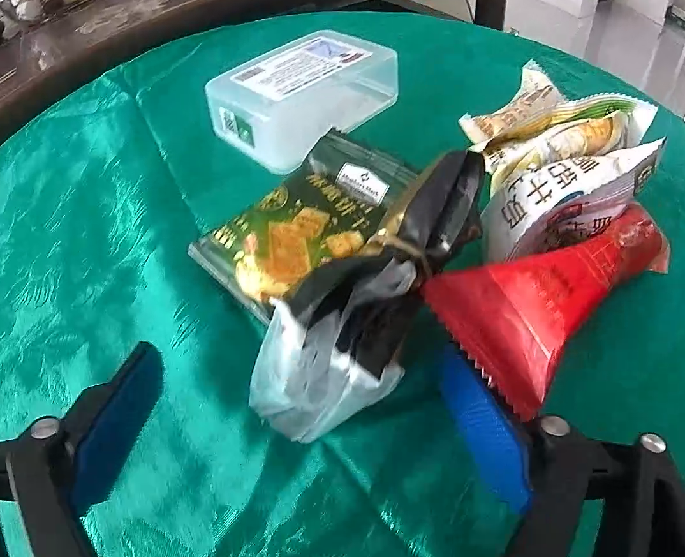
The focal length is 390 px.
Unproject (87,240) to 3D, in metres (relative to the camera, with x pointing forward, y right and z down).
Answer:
(0.151, -0.116, -0.015)

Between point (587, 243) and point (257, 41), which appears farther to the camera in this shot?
point (257, 41)

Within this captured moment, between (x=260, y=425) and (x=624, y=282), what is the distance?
6.02 inches

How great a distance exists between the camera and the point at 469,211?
10.1 cm

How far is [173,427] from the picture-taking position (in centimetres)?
11.0

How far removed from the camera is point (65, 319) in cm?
12.9

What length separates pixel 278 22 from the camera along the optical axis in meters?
0.269

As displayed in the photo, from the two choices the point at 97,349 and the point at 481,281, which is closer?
the point at 481,281

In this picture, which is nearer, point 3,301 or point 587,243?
point 587,243

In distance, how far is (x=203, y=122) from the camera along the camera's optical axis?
0.193 meters

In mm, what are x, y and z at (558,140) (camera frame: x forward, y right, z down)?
(116, 77, -46)

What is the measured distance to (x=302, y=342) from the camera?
3.25 inches

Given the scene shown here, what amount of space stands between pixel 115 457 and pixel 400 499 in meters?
0.077

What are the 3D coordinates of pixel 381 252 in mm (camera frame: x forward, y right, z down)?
(94, 9, -6)

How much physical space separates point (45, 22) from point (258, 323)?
0.502 m

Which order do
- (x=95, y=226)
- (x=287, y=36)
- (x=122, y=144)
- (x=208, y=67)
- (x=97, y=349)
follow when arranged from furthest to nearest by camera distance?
(x=287, y=36) → (x=208, y=67) → (x=122, y=144) → (x=95, y=226) → (x=97, y=349)

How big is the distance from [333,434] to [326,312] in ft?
0.154

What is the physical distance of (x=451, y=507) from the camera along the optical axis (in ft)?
0.319

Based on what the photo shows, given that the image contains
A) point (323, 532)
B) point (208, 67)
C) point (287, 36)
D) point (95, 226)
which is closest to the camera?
point (323, 532)

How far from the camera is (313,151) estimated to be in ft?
0.519

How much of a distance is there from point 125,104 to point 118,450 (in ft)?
0.717

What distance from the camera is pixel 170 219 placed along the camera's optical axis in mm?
155

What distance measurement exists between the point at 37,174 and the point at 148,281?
132mm
